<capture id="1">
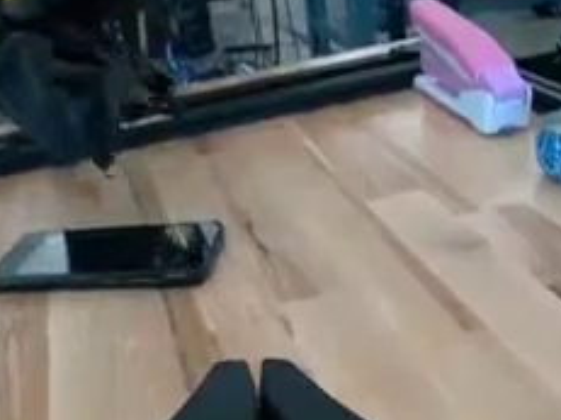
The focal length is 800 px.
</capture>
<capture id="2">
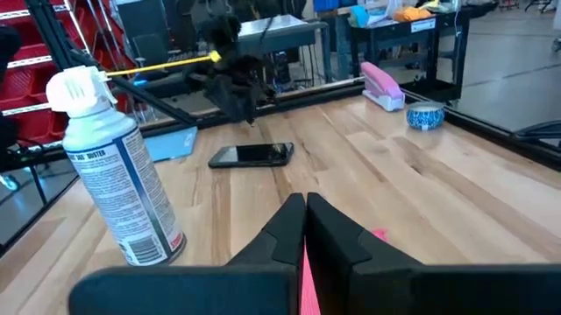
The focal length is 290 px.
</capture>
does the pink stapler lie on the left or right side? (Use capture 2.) right
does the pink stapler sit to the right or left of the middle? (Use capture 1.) right
